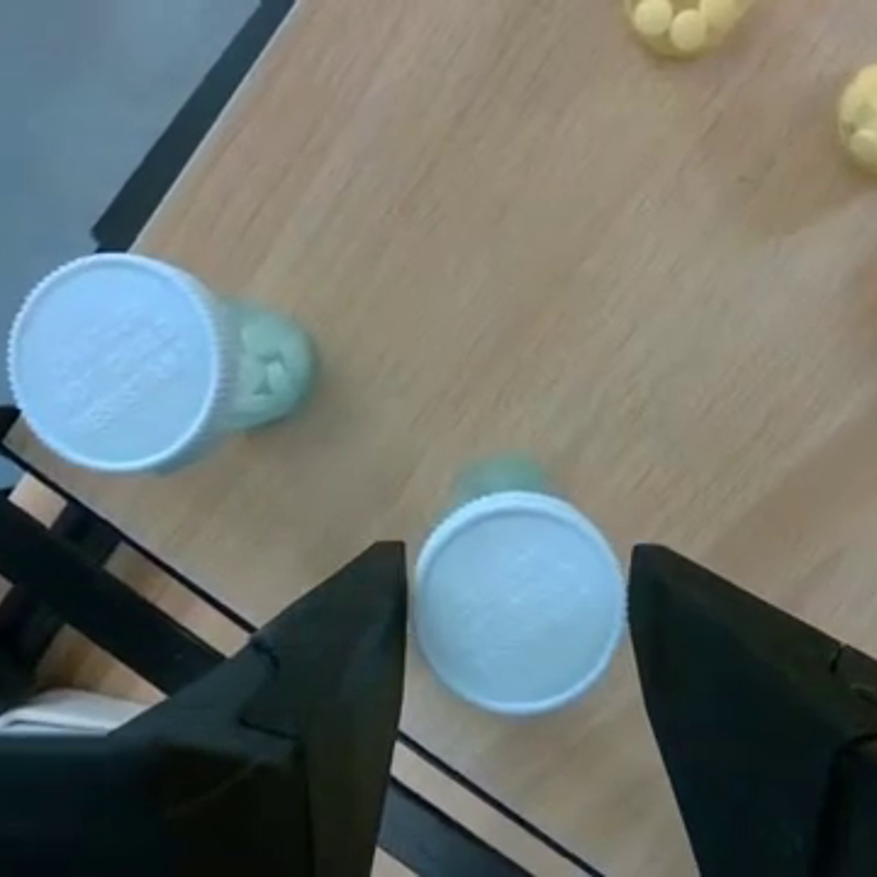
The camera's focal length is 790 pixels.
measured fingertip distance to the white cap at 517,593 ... 2.0 cm
